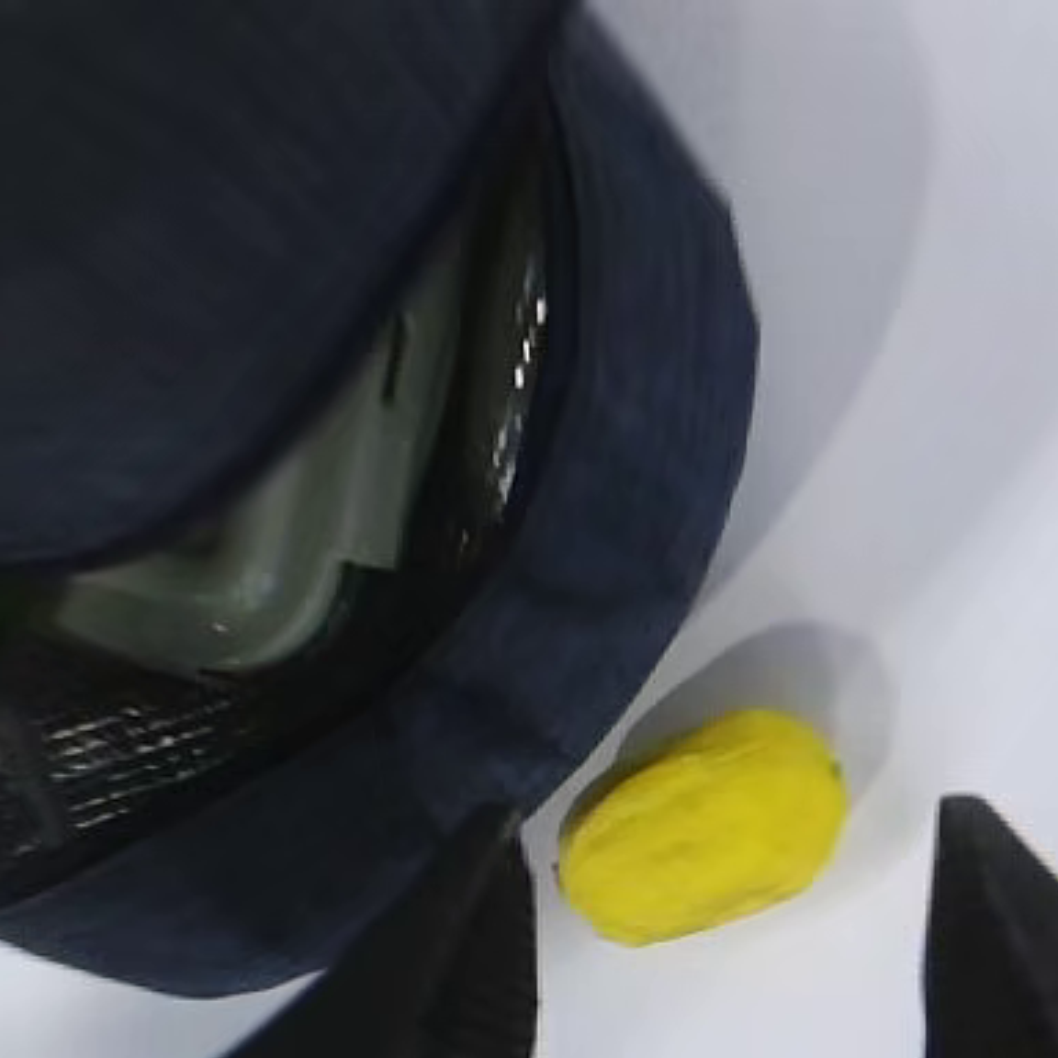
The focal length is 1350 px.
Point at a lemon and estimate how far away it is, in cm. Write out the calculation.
Pixel: (720, 827)
Opposite edges: (569, 900), (835, 767)
Size in pixels = √((835 - 569)² + (900 - 767)²) = 297 px
True size ≈ 7.0 cm
Depth = focal length · true size / size in pixels = 1350 · 7.0 / 297 = 31.8 cm
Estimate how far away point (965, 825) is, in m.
0.114
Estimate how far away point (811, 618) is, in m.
0.348
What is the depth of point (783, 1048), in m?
0.345
